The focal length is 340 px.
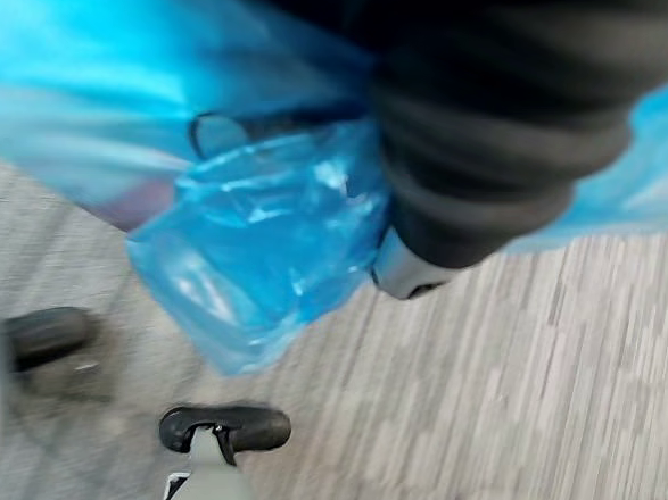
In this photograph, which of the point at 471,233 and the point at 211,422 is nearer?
the point at 471,233

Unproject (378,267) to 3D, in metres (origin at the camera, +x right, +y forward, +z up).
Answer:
(0.011, 0.086, -0.004)

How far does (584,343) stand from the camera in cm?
97.7

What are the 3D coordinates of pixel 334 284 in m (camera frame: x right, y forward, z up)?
(0.000, 0.086, -0.009)

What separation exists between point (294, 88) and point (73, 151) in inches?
2.34

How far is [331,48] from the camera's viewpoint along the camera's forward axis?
62 mm

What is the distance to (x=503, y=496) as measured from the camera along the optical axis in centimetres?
79.9

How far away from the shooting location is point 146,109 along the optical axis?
82 mm

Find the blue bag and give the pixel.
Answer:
[257, 240]

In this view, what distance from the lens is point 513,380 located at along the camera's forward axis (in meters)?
0.833

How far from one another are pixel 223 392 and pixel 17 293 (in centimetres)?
29.8

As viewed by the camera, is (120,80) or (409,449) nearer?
(120,80)

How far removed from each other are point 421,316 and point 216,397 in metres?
0.420

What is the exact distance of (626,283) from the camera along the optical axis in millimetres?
1102

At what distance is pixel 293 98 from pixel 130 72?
0.036 m

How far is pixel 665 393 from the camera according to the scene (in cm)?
119.8

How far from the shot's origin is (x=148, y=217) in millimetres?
94

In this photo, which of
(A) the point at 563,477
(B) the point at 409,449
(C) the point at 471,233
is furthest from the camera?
(A) the point at 563,477
